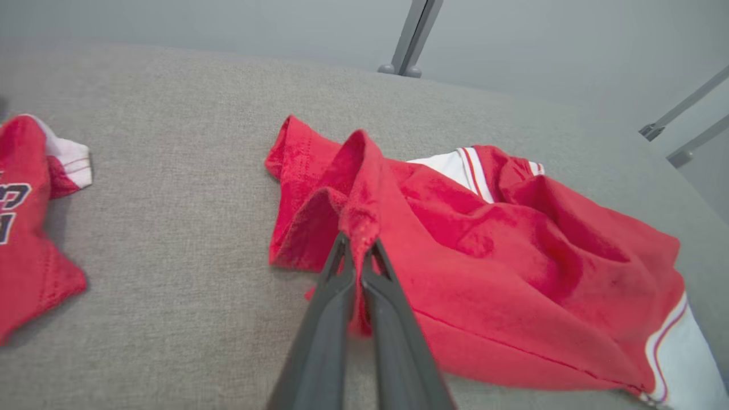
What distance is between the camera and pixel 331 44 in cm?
57.0

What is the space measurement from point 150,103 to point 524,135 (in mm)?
412

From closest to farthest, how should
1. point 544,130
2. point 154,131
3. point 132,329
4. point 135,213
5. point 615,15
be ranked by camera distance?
point 132,329 < point 135,213 < point 154,131 < point 544,130 < point 615,15

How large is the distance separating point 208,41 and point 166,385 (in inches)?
23.11

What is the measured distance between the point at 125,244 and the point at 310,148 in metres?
0.131

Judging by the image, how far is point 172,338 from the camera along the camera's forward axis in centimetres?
14.7

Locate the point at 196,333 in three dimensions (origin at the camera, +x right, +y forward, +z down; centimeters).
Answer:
(-9.3, 15.1, 6.3)

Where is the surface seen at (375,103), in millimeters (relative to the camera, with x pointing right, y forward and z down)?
(11, 311, -127)

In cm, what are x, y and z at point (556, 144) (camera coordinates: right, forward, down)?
(25.9, 37.4, -10.1)

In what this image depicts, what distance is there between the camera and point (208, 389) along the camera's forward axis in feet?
0.461

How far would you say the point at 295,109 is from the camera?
27.0cm

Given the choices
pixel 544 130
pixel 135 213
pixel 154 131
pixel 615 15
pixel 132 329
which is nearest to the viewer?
pixel 132 329

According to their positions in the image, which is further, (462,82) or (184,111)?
(462,82)

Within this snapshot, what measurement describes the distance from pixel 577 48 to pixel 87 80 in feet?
3.126

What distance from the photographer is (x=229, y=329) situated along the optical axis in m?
0.156

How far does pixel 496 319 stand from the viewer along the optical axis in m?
0.147

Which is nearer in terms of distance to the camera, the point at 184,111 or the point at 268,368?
the point at 268,368

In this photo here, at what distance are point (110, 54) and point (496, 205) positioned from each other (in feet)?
1.279

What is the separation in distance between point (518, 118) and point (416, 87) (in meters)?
0.151

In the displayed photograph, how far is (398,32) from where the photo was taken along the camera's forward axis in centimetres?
57.9

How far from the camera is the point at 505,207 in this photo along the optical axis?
0.712 feet

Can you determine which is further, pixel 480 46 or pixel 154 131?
pixel 480 46

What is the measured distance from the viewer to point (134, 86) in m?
0.240
